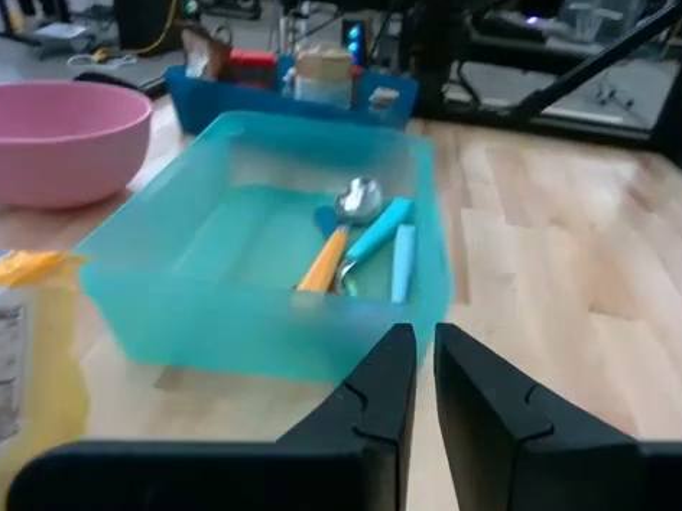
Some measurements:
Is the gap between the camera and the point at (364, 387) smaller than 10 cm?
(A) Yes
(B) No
(A)
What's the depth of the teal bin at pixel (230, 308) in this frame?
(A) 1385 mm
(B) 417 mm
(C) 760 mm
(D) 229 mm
(D)
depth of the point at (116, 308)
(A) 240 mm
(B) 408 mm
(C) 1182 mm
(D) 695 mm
(A)
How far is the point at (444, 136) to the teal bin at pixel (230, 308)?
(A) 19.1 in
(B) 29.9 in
(A)
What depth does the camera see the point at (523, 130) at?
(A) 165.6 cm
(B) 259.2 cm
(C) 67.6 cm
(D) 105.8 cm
(C)
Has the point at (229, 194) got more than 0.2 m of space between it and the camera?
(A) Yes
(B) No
(A)
